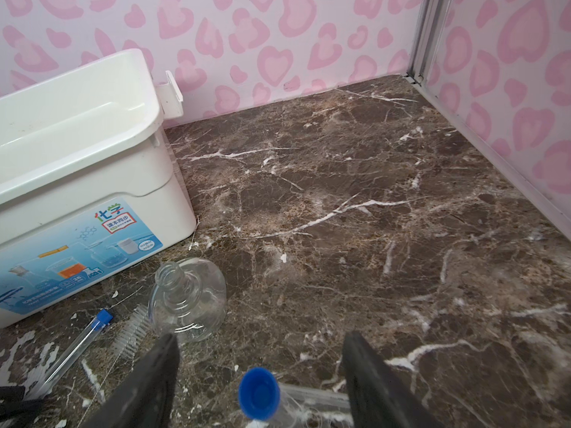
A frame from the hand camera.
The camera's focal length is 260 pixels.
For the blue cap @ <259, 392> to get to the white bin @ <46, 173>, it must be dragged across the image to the left.
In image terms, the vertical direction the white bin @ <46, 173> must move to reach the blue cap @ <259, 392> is down.
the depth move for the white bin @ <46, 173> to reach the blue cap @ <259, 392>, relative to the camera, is closer
